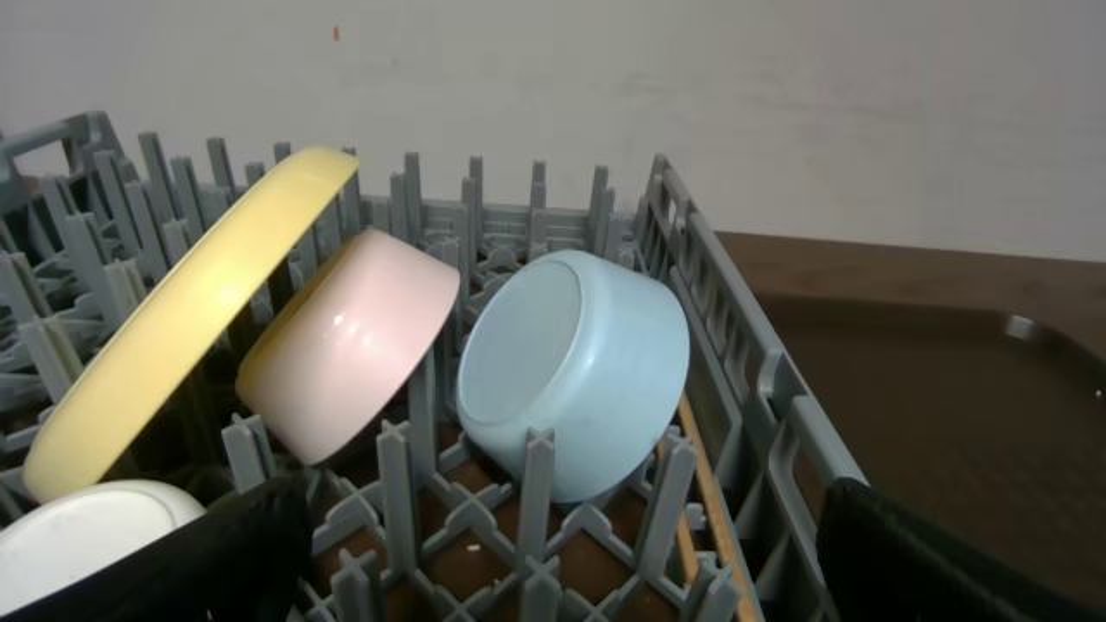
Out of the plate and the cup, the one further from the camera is the plate.
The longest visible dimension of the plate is 14.9 cm.
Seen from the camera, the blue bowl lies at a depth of 21.7 cm.
